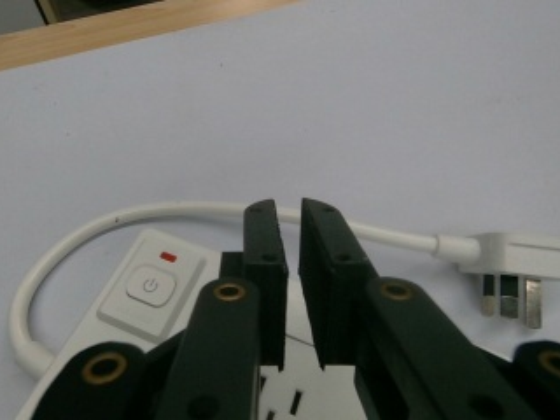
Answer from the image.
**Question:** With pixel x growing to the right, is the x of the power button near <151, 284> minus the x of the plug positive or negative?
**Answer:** negative

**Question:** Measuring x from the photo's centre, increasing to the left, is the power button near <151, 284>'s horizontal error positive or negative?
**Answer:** positive

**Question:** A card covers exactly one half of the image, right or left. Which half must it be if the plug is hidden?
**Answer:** right

